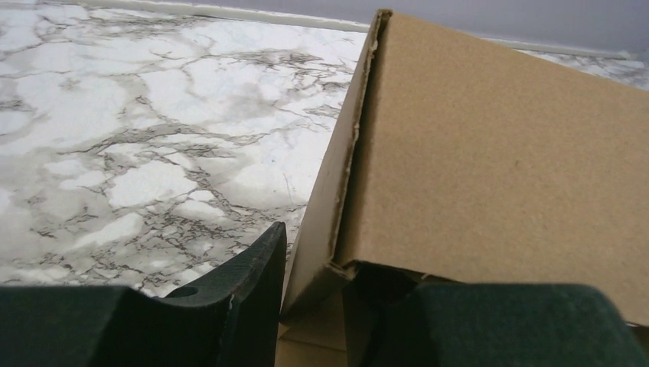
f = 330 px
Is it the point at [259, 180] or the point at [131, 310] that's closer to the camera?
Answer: the point at [131, 310]
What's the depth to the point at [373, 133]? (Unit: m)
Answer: 0.06 m
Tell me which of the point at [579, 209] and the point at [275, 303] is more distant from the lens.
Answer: the point at [275, 303]
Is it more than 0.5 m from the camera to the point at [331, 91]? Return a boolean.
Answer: false
